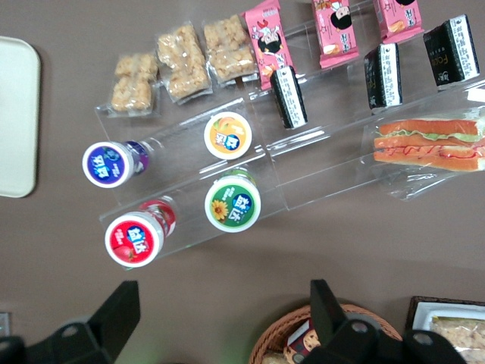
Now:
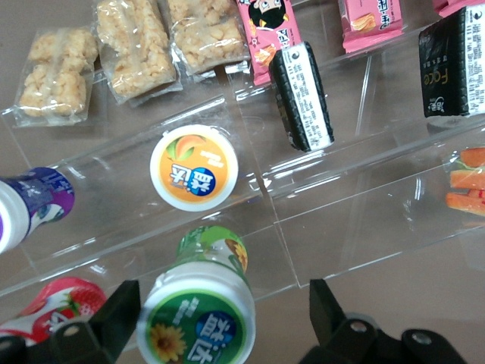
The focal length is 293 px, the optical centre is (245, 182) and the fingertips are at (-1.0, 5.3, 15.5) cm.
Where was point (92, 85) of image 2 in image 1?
[154, 90]
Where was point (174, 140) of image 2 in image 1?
[217, 119]
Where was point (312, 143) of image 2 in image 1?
[294, 123]
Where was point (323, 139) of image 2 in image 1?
[300, 120]
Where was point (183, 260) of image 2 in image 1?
[225, 175]
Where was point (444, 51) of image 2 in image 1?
[373, 69]
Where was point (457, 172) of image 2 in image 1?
[377, 139]
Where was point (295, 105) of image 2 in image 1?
[284, 101]
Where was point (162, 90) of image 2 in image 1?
[199, 93]
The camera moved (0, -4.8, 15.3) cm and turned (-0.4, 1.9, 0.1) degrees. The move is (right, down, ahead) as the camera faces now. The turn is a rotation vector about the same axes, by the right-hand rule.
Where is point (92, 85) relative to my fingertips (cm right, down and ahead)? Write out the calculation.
In image 1: (154, 90)
Lens distortion: small
With the camera's turn undone = (154, 90) rotated by (0.4, -1.9, -0.1) degrees = (143, 87)
Parallax in x = 143 - 92 = 51 px
Pixels from centre = 143 - 245 = -102 px
Depth = (focal length * move right - pixels from centre * move ahead) / parallax = (293 * 0 - (-102) * 15.3) / 51 = (0 - (-1560.6)) / 51 = 1560.6 / 51 = 30.6 cm
Right of the camera ~ -16.2 cm
Down from the camera ~ -10.3 cm
Offset = (right, down, depth) - fingertips = (-16.2, -10.3, 30.6) - (-1.0, 5.3, 15.5) = (-15.2, -15.6, 15.1) cm
Between the fingers? no
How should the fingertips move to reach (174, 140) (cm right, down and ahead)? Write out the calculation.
In image 1: (217, 119)
Lens distortion: small
With the camera's turn undone = (217, 119) rotated by (0.4, -1.9, -0.1) degrees = (207, 117)
Parallax in x = 207 - 174 = 33 px
Pixels from centre = 207 - 245 = -38 px
Depth = (focal length * move right - pixels from centre * move ahead) / parallax = (293 * 0 - (-38) * 15.3) / 33 = (0 - (-581.4)) / 33 = 581.4 / 33 = 17.6 cm
Right of the camera = (x - centre x) * depth / focal length = (174 - 245) * 17.6 / 293 = -4.3 cm
Down from the camera = (y - centre y) * depth / focal length = (140 - 182) * 17.6 / 293 = -2.5 cm
Offset = (right, down, depth) - fingertips = (-4.3, -2.5, 17.6) - (-1.0, 5.3, 15.5) = (-3.3, -7.8, 2.1) cm
Between the fingers? no
